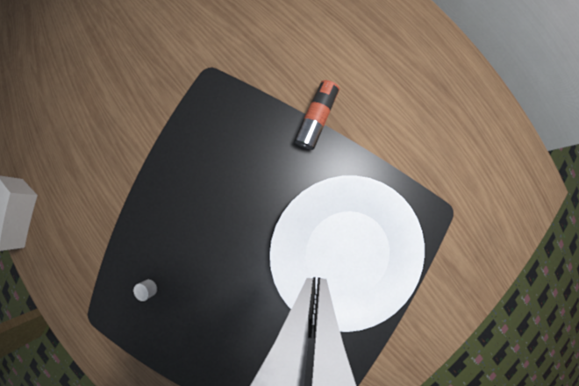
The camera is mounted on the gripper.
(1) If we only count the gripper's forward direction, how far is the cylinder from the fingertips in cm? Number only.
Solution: 7.4
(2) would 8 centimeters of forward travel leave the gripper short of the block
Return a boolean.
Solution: False
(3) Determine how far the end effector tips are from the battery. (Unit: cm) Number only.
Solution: 16.9
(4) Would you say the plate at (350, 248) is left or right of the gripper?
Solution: right
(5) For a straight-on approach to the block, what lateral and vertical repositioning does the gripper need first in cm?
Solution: 38.1 to the left / 2.5 up
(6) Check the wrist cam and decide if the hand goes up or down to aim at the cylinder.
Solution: down
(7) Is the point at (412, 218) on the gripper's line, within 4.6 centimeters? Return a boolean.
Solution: False
